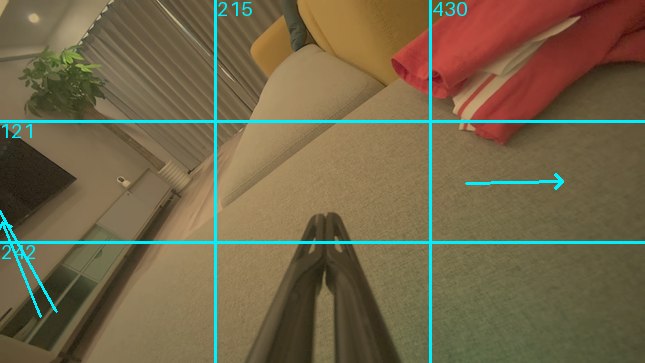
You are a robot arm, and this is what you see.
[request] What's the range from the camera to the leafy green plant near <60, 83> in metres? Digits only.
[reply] 2.45
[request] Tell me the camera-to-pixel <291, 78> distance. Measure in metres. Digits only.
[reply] 1.20
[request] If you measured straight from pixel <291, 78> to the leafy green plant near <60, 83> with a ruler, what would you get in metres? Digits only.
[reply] 2.95
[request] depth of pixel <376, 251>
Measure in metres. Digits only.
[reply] 0.18
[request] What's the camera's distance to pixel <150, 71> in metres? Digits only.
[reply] 3.25
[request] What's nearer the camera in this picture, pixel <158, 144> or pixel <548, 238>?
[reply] pixel <548, 238>
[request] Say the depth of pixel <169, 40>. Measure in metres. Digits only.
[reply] 3.08
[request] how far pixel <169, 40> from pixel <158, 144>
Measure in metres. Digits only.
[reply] 1.49
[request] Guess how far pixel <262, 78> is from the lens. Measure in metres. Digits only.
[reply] 3.43
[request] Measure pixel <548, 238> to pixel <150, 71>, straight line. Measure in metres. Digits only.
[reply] 4.33
